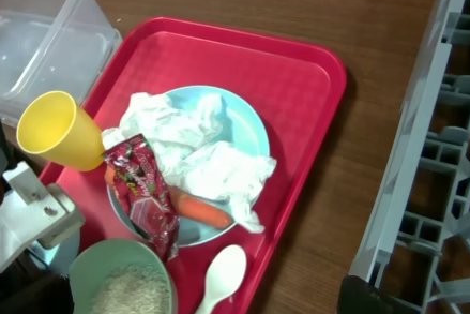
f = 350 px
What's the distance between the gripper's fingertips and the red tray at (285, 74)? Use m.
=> 0.345 m.
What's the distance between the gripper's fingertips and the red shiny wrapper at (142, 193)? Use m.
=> 0.263 m.
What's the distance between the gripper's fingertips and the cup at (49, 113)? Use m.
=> 0.366 m.
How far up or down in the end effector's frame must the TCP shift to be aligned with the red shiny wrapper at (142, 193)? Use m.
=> 0.101 m down.
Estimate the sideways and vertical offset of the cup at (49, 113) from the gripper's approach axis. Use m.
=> 0.179 m left / 0.041 m down.
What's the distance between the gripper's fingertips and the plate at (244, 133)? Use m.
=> 0.285 m.
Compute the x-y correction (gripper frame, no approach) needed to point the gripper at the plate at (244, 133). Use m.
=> 0.043 m right / 0.052 m down.
